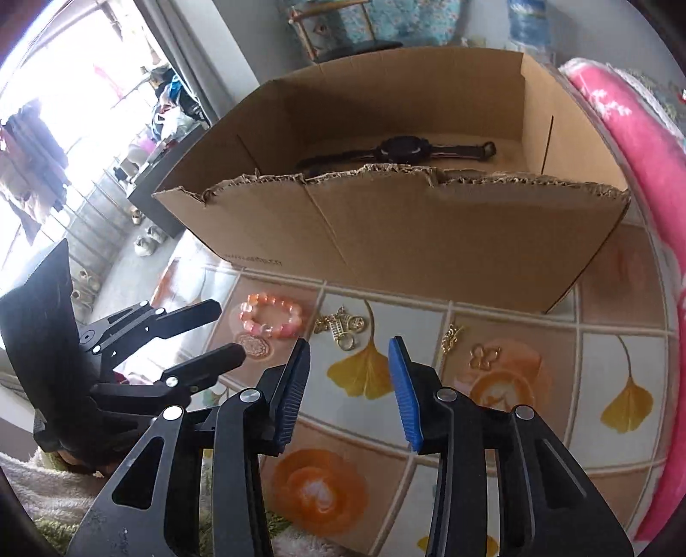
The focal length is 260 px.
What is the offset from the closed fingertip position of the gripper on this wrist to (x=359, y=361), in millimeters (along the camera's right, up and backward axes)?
(5, -19, -49)

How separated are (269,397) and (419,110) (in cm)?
30.8

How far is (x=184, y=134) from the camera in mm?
1060

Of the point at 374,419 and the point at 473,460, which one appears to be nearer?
the point at 473,460

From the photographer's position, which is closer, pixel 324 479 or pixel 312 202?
pixel 312 202

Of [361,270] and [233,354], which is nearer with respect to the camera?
[233,354]

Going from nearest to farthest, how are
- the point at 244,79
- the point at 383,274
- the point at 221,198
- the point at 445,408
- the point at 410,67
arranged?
the point at 445,408
the point at 221,198
the point at 383,274
the point at 410,67
the point at 244,79

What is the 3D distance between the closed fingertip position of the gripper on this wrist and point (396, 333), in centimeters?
6.0

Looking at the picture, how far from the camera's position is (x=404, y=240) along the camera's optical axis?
12.5cm

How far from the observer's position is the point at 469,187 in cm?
8.2

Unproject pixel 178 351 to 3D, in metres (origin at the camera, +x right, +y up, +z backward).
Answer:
(-0.186, -0.076, -0.233)

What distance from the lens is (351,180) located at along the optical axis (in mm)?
97

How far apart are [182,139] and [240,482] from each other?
60.45 inches

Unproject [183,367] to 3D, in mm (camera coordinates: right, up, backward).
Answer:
(-98, -50, -126)

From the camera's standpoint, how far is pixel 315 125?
31.1 centimetres

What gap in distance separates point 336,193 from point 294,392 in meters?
0.081

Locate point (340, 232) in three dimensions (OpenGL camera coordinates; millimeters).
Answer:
(-5, 26, -136)

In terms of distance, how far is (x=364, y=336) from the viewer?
7.34 inches

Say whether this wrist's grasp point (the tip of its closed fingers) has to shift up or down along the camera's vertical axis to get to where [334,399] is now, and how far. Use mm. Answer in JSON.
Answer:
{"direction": "down", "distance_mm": 45}

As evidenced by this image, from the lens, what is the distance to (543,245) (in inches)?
3.68

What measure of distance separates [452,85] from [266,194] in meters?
0.237

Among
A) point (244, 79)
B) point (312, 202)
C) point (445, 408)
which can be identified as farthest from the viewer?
point (244, 79)

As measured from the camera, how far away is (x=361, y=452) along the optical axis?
14.6 centimetres

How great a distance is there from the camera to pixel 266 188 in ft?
0.381

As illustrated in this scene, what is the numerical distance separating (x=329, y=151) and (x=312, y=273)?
20.0 cm

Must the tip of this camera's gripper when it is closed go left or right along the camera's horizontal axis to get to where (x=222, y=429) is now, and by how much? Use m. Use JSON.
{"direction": "left", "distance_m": 0.038}

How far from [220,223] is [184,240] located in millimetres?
219
